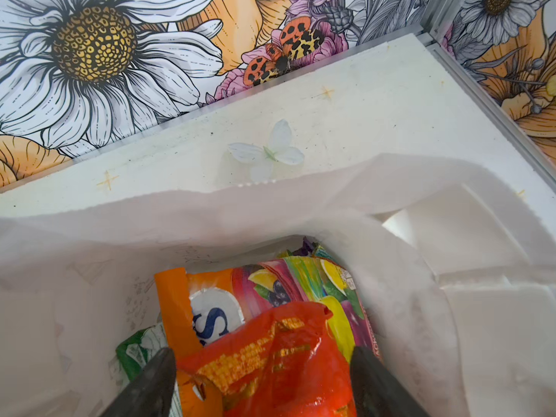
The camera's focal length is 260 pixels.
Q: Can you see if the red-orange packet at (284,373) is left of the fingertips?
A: Nope.
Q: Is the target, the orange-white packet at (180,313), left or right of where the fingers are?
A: Left.
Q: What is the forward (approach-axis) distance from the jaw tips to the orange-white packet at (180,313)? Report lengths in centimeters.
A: 4.4 centimeters.
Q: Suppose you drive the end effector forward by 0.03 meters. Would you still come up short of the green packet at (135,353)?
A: Yep.
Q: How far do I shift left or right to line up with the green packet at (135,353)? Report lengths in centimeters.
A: Left: 7.8 centimeters.
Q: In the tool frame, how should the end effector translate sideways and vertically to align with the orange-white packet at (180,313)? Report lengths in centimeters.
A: Left: 4.5 centimeters, then down: 2.0 centimeters.
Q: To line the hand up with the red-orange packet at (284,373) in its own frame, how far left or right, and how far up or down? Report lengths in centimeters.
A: Right: 1.0 centimeters, then down: 2.6 centimeters.
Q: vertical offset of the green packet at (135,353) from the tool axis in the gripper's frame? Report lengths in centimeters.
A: Down: 5.4 centimeters.
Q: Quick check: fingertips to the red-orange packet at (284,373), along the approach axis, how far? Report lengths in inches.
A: 0.6 inches.
